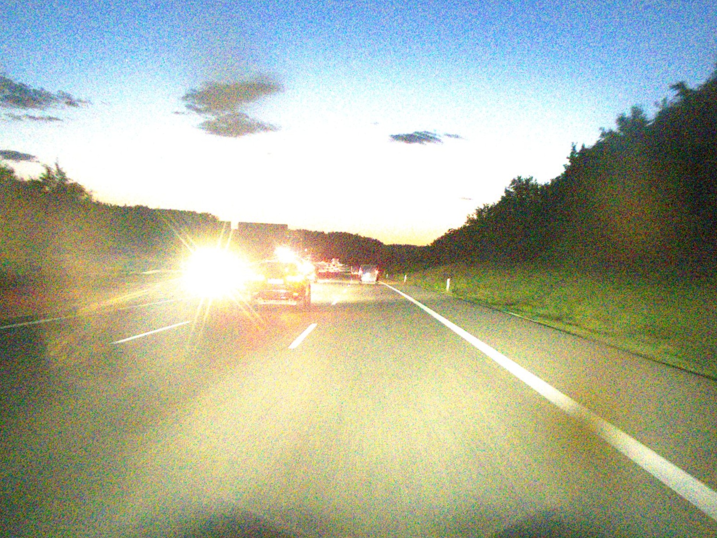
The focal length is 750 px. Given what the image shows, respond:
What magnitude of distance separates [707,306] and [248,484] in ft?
62.5

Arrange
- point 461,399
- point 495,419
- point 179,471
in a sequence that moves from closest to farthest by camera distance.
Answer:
point 179,471, point 495,419, point 461,399

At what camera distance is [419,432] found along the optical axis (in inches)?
282

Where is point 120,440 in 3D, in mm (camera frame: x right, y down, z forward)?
(-2109, 1447, 6782)

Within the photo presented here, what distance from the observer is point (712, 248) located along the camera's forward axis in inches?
1070

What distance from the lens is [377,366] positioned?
12026 millimetres

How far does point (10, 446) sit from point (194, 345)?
842cm

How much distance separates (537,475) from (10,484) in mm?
3833

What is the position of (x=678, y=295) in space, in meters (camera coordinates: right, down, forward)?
(10.39, 0.81, 24.07)

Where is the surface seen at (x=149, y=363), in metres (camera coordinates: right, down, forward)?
(-3.31, 1.43, 12.11)

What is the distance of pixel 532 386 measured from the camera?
994cm

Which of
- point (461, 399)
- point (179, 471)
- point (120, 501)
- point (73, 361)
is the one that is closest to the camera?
point (120, 501)

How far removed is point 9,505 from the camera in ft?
16.1

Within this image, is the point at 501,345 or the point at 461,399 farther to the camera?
the point at 501,345

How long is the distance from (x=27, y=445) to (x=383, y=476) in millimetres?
3120

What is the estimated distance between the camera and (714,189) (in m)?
29.3

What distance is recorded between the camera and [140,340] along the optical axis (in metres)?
15.6

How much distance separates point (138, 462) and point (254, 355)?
7.35 metres

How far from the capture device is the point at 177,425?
24.4ft

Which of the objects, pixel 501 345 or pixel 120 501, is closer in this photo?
pixel 120 501

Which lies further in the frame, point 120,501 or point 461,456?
point 461,456

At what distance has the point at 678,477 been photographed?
5.63 meters

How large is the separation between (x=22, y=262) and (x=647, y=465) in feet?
256
